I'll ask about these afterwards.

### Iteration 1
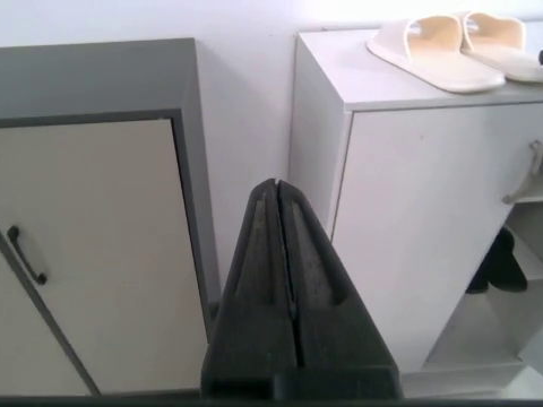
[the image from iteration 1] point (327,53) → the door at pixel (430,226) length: 26.4 cm
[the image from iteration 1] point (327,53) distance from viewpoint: 49.3 cm

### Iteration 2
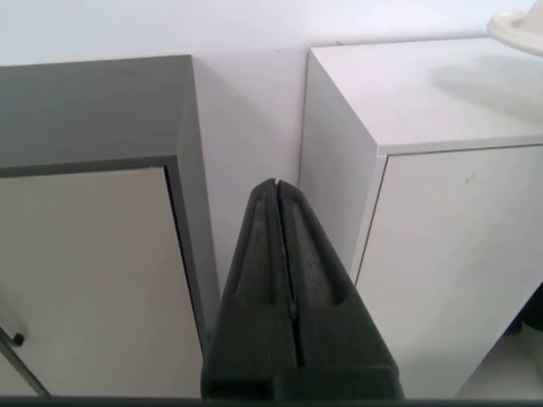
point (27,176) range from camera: 32.5 cm
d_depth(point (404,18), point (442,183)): 17.5 cm

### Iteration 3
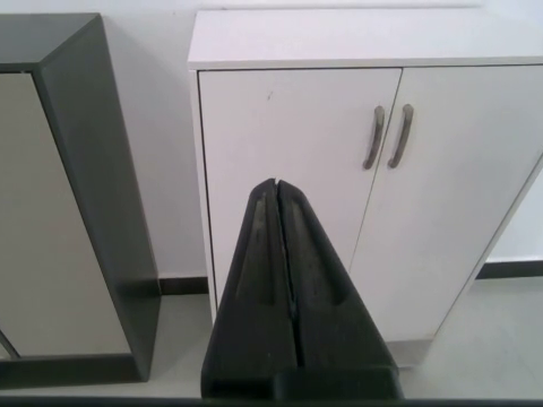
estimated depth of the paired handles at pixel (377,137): 51.9 cm
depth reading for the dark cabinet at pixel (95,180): 59.3 cm
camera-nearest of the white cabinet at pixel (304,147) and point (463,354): The white cabinet at pixel (304,147)
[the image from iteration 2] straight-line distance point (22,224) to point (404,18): 57.3 cm
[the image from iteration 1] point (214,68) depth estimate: 60.9 cm
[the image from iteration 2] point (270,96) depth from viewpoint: 60.3 cm
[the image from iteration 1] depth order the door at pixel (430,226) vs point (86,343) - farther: Point (86,343)
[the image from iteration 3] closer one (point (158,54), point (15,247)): Point (15,247)
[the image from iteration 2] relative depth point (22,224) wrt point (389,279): -12.2 cm
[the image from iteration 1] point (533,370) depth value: 78.1 cm
